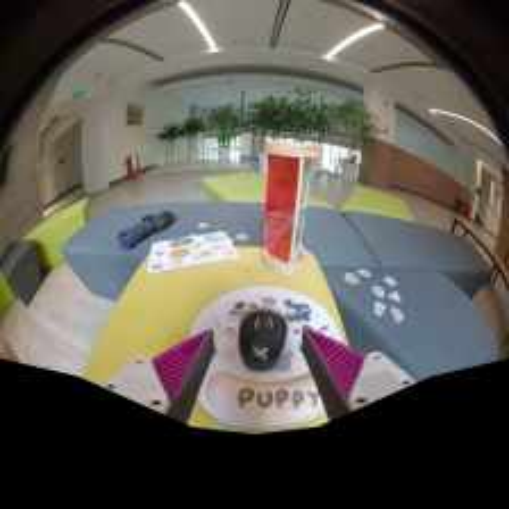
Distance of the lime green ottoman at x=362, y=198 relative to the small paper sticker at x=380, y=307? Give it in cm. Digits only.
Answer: 99.5
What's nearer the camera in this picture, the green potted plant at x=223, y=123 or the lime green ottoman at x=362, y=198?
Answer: lime green ottoman
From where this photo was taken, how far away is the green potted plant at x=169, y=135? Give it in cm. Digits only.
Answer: 509.3
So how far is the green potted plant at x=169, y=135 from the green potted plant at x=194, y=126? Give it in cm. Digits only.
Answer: 88.4
